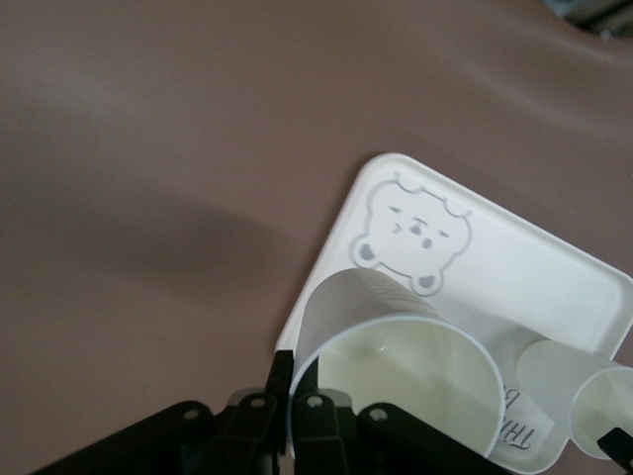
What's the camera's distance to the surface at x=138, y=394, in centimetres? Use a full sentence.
The depth of the surface at x=138, y=394 is 33.1 centimetres.
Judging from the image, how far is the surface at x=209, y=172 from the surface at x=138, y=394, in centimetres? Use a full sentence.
Measured point to point, the surface at x=209, y=172 and the surface at x=138, y=394 are 20.2 centimetres apart.
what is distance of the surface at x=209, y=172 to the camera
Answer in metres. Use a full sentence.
The z-distance from the camera to the surface at x=209, y=172 is 0.316 metres.
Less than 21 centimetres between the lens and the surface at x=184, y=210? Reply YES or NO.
NO
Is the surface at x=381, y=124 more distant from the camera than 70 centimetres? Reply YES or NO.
NO
